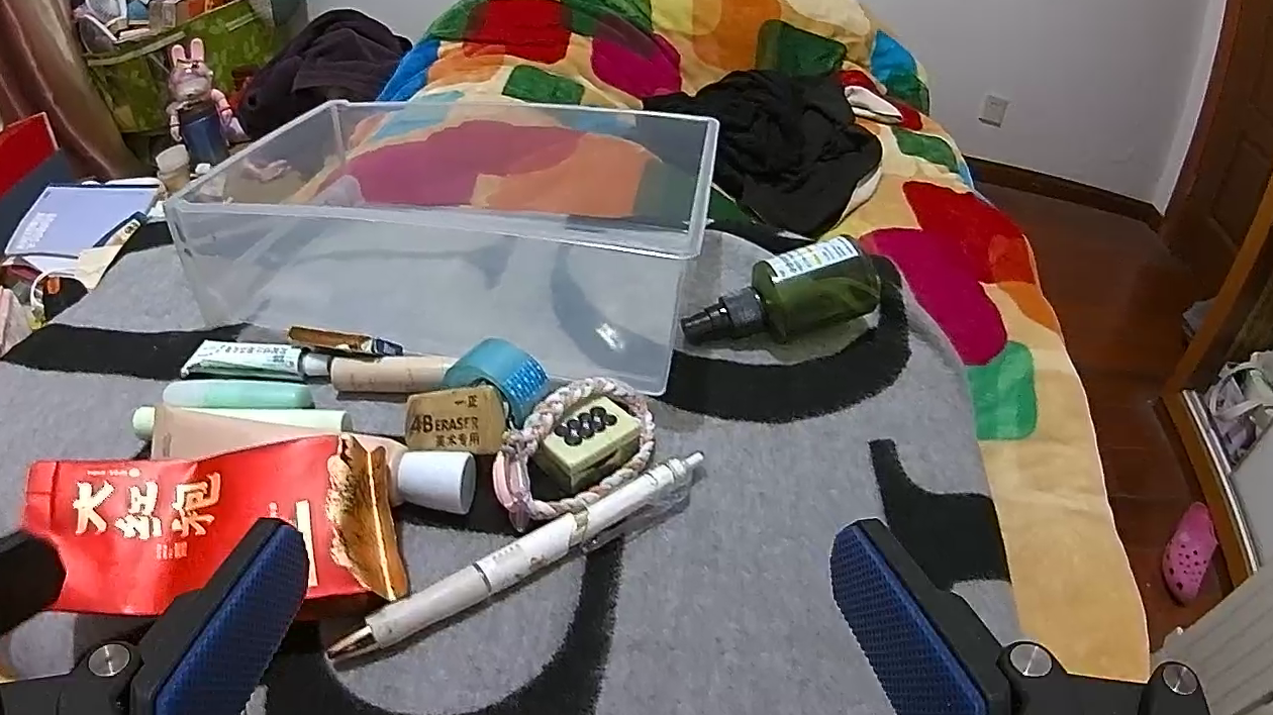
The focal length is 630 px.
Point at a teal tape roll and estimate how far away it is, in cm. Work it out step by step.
Location: (497, 369)
Edge pixels: (460, 356), (541, 399)
Size in pixels = √((541 − 460)² + (399 − 356)²) = 92 px
Physical size ≈ 3.3 cm
Depth = focal length × physical size / size in pixels = 630 × 3.3 / 92 = 22.6 cm
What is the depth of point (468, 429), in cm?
21.6
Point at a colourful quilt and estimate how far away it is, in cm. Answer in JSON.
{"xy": [678, 23], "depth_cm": 83.1}
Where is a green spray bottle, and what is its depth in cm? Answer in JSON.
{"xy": [799, 287], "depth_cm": 26.7}
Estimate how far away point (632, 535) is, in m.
0.207
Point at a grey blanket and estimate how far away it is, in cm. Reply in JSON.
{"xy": [728, 671], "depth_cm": 16.6}
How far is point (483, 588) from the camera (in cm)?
18.0
